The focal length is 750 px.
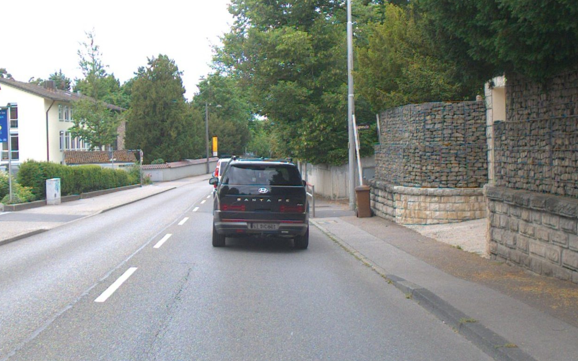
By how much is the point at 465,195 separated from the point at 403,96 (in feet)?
13.2

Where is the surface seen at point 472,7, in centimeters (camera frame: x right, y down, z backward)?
(225, -203, -934)

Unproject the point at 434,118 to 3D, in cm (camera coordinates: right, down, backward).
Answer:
(361, -148, -1894)

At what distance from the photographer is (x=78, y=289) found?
9.28 metres

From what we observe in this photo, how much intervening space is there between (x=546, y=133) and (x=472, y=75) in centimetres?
161

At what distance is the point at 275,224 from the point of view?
45.5ft

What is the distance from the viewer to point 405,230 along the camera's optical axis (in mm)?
17919

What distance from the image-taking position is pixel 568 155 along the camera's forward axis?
10150 mm

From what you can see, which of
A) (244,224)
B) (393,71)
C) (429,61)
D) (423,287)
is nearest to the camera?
(423,287)

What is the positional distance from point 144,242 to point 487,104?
9011 millimetres

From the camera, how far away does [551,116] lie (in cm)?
1081

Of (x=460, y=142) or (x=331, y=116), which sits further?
(x=331, y=116)

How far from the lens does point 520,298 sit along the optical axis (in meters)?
8.53

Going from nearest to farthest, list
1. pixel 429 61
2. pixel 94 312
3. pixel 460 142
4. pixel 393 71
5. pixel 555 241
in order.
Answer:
pixel 94 312 → pixel 555 241 → pixel 460 142 → pixel 429 61 → pixel 393 71

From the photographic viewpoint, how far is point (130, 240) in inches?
632

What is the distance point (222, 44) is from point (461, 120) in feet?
65.4

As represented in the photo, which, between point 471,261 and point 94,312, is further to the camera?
point 471,261

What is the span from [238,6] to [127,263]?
23.9m

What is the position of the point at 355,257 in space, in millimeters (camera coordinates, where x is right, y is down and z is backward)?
(1192, 1326, -13698)

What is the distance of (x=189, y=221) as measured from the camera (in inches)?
859

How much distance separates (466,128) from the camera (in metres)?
18.7

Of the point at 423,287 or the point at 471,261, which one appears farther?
the point at 471,261

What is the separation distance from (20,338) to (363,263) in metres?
7.35
